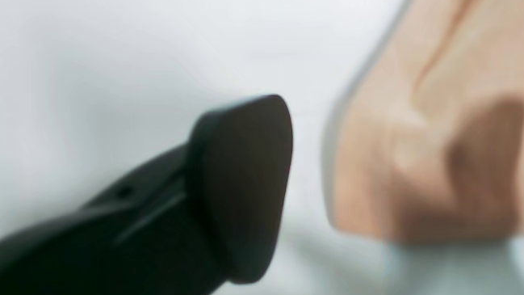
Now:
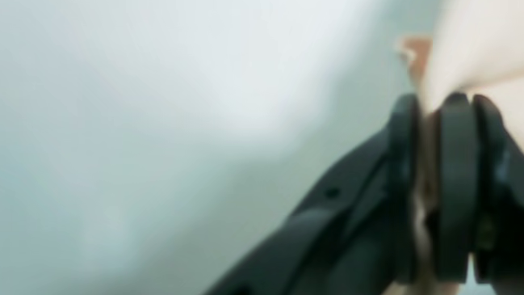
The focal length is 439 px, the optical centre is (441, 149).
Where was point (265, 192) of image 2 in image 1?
[44, 213]
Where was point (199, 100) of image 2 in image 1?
out of view
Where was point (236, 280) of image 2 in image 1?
on the gripper
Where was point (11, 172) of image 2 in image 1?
out of view
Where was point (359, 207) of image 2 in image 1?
on the gripper
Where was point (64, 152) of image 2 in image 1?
out of view
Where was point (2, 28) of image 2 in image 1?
out of view
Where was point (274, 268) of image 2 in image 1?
on the gripper
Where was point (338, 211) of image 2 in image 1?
on the gripper
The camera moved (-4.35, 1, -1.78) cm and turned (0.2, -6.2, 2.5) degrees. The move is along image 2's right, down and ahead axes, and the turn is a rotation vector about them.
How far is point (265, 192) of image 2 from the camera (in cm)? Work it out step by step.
In image 1: (44, 213)
Lens distortion: small
Without the rotation = (44, 213) rotated by (-0.2, 6.2, -2.5) degrees = (126, 224)
Parallax in x = 126 - 265 = -139 px
Pixels from centre = 126 - 441 = -315 px
Depth = (focal length * move right - pixels from centre * move ahead) / parallax = (439 * (-4.35) - (-315) * (-1.78)) / (-139) = (-1909.65 - 560.7) / (-139) = -2470.35 / (-139) = 17.8 cm
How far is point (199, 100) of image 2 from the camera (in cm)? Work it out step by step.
In image 1: out of view, so can't triangulate
Depth: about 18.8 cm
